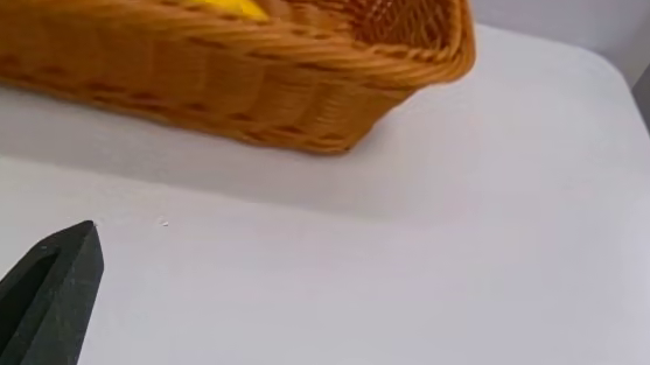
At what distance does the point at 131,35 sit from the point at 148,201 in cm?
7.4

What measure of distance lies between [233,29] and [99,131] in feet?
0.341

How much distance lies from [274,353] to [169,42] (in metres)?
0.142

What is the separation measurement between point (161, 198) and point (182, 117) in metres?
0.051

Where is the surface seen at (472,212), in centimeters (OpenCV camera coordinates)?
(7.9, 1.7, 41.2)

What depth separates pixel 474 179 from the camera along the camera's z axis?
43.3 centimetres

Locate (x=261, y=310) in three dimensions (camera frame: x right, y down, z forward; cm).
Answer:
(-2.8, 5.7, 32.8)

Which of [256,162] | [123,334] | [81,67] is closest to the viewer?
[123,334]

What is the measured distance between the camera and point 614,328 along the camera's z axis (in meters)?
0.377

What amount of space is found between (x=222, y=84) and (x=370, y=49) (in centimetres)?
7.5

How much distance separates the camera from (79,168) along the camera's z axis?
1.181 feet

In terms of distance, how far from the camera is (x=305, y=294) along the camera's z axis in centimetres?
34.1

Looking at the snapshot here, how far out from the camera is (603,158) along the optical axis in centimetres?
48.4

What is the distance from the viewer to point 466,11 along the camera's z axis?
37.7 cm

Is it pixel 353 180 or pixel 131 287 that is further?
pixel 353 180

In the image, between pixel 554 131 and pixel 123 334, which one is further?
pixel 554 131

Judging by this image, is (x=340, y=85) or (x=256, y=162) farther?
(x=256, y=162)

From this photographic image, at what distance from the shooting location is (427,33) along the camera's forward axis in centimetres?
38.8

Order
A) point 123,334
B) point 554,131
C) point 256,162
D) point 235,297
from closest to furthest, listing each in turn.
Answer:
point 123,334
point 235,297
point 256,162
point 554,131

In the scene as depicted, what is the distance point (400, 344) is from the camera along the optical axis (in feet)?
1.097

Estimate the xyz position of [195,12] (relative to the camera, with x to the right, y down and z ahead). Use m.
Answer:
(-0.052, -0.068, 0.317)

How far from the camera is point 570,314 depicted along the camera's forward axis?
14.80 inches

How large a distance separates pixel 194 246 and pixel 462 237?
0.141 m
